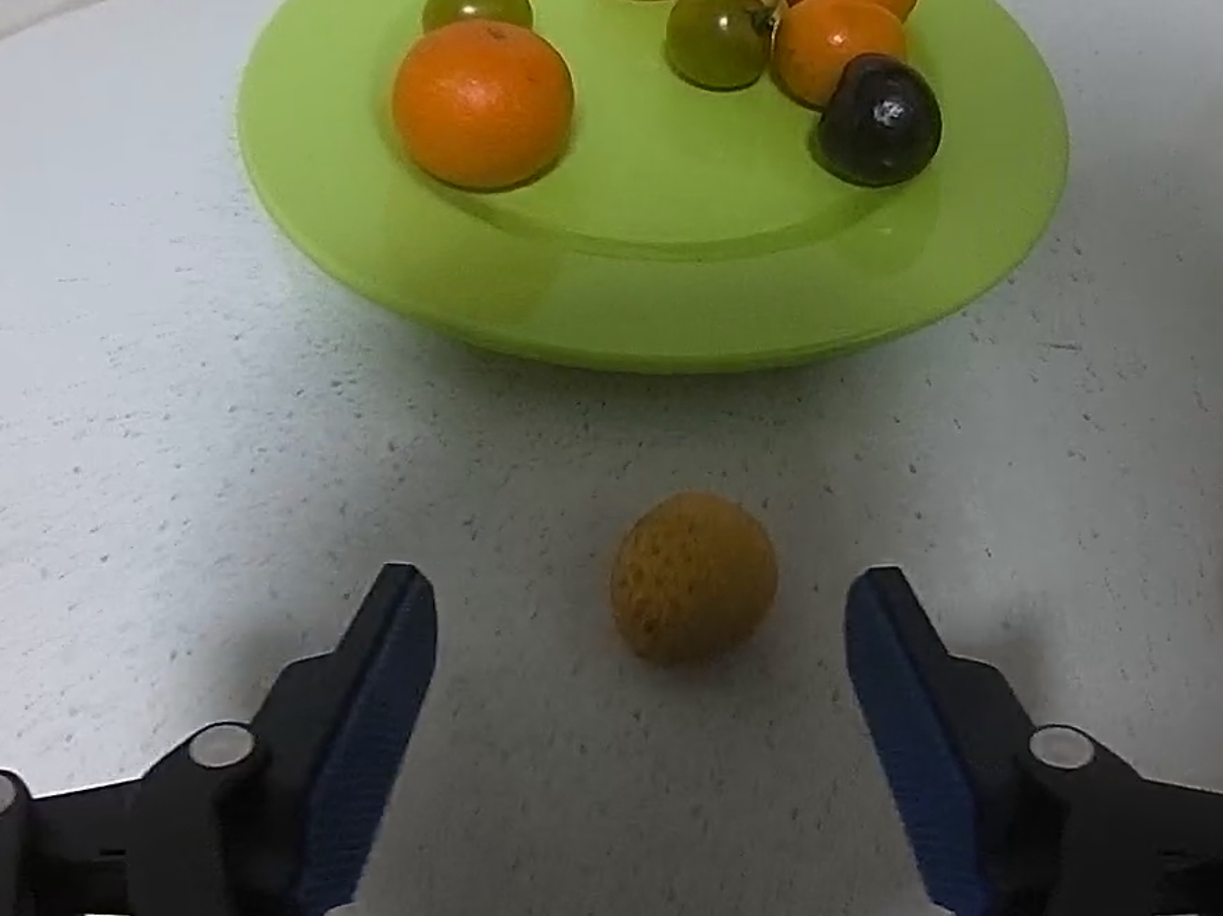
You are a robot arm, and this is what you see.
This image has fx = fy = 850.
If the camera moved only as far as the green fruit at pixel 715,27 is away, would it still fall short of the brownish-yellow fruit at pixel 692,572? No.
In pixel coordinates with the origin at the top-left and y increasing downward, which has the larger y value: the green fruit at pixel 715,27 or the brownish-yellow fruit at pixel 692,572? The brownish-yellow fruit.
